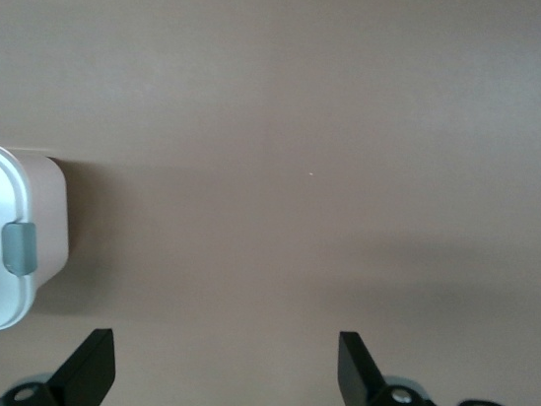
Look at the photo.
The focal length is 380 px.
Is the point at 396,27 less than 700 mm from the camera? Yep
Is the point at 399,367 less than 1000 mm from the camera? Yep
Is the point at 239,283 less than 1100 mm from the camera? Yep
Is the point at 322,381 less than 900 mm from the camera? Yep
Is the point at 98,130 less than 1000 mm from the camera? Yep
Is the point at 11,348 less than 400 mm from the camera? Nope
